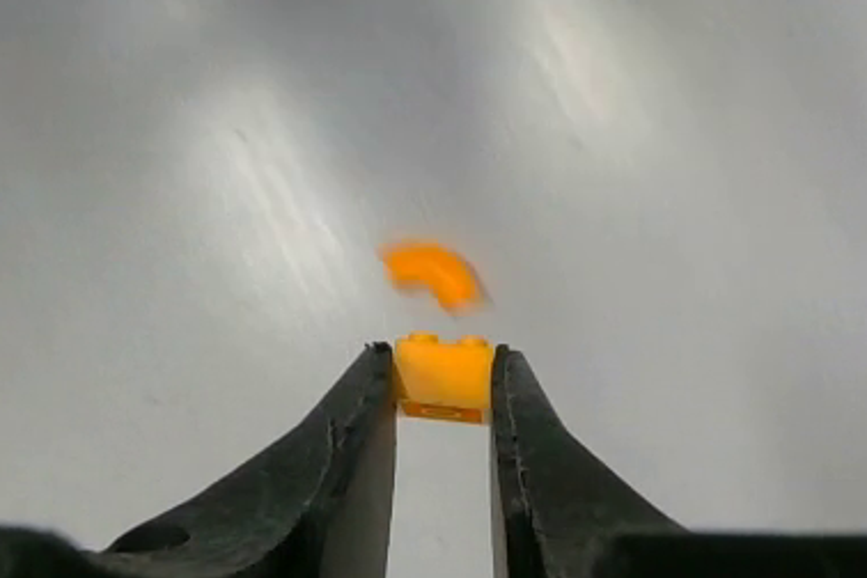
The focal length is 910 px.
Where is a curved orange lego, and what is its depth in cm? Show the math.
Location: (434, 271)
Edge pixels: (381, 248), (484, 297)
Span in the image = √((484 - 381)² + (297 - 248)²) = 114 px
Actual span ≈ 4.7 cm
Depth = focal length × actual span / span in the image = 910 × 4.7 / 114 = 37.5 cm
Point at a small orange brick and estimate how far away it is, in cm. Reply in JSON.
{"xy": [443, 375], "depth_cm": 13.4}
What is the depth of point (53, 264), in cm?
39.1
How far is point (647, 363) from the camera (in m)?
0.353
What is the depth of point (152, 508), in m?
0.382
